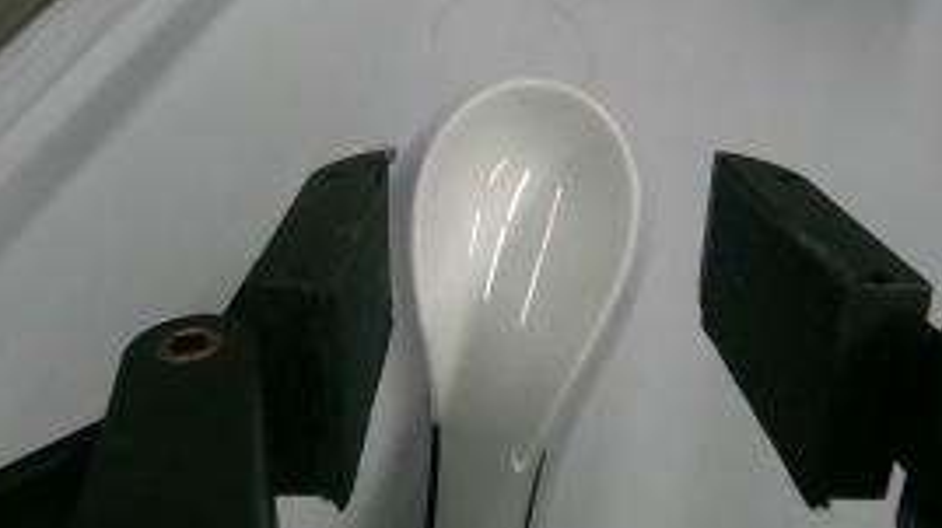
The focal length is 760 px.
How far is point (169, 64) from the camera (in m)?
0.165
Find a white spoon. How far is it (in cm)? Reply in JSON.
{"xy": [530, 232], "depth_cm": 15.9}
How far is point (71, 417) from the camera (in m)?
0.125
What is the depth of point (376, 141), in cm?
16.4
